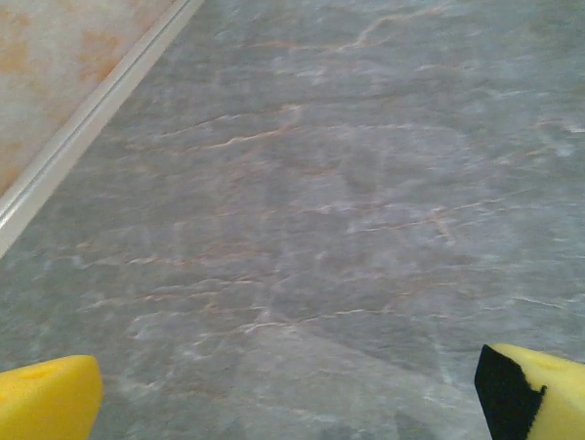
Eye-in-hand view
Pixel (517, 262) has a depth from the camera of 7.1 in.
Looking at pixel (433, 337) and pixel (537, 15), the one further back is pixel (537, 15).
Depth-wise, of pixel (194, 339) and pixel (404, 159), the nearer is pixel (194, 339).
